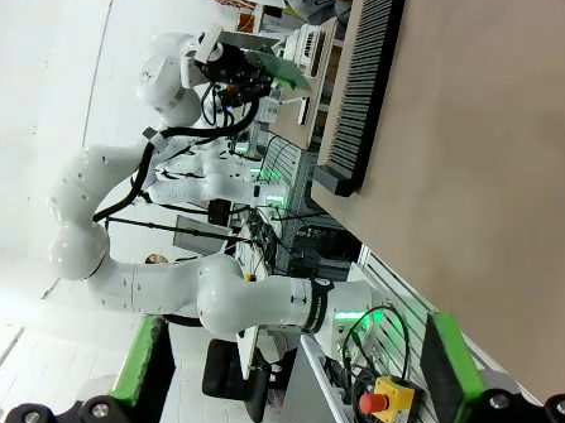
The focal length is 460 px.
distant one of the point at (239, 326), the point at (266, 196)	the point at (266, 196)
the point at (29, 243) z distance from camera	198.5 in
nearer item, the point at (518, 134) vs the point at (349, 110)	the point at (518, 134)
nearer to lens (the point at (520, 94) / the point at (37, 394))	the point at (520, 94)
the point at (37, 394) to the point at (520, 94) straight line	139.6 in
